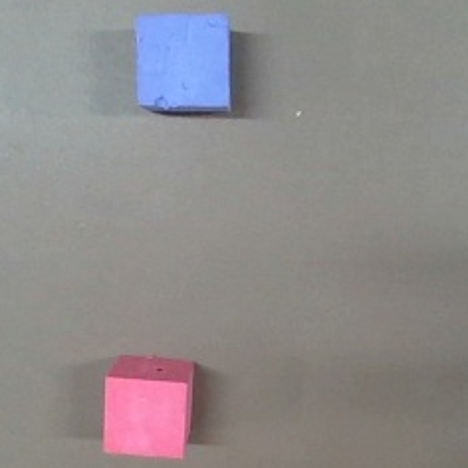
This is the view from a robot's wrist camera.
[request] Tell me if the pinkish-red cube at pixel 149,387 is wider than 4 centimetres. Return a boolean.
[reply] true
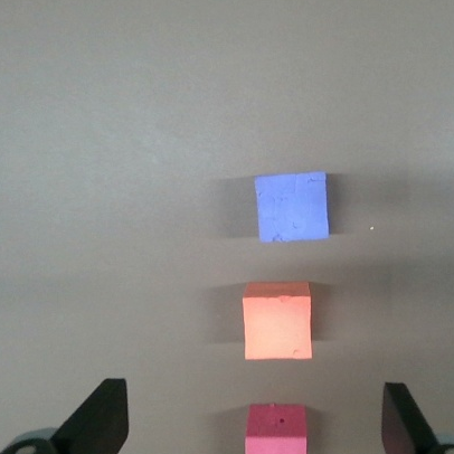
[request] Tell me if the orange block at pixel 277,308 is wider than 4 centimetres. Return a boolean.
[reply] true
